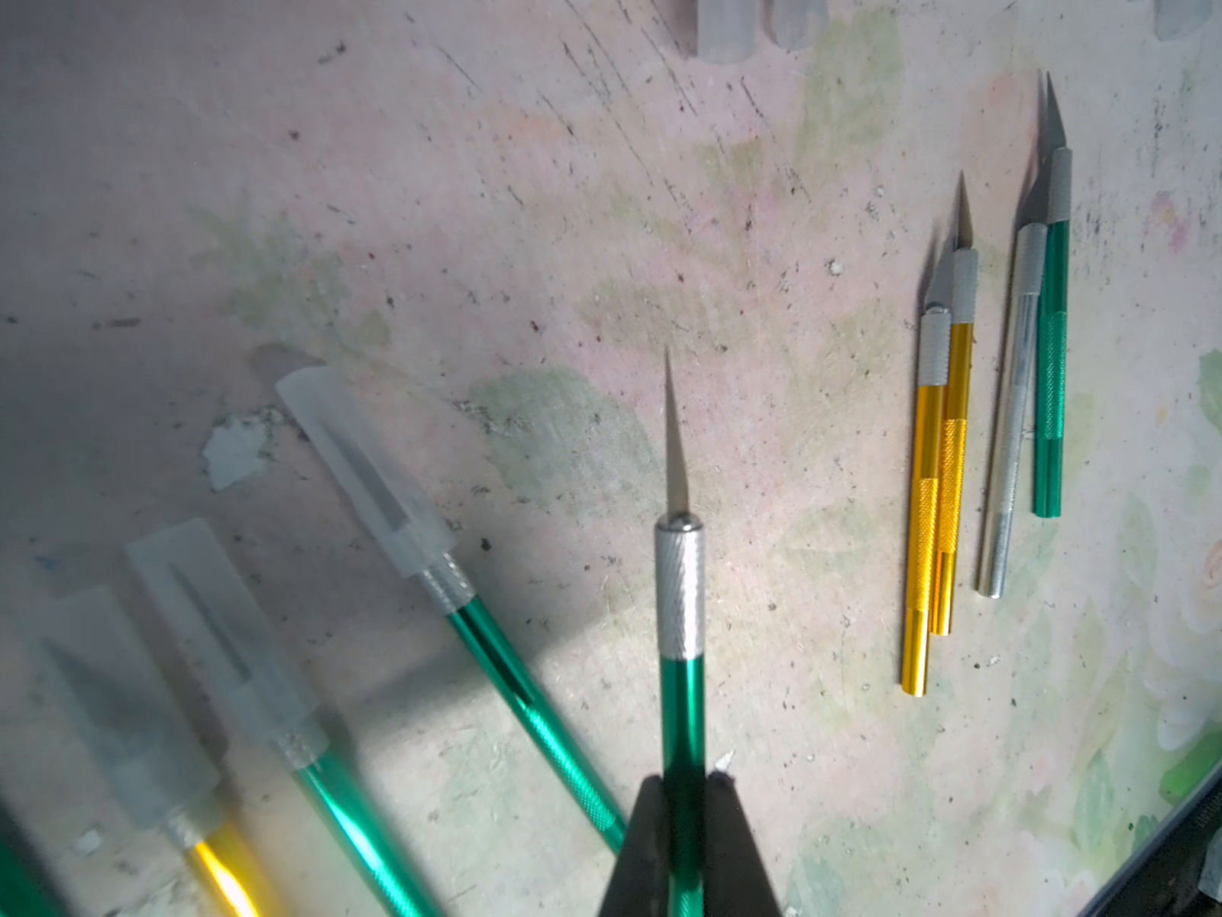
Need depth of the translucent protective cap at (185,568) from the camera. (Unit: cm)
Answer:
9.2 cm
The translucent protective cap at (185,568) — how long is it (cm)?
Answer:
4.1 cm
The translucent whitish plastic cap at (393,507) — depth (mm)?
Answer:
103 mm
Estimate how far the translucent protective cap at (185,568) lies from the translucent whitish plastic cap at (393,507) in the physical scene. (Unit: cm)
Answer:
3.4 cm
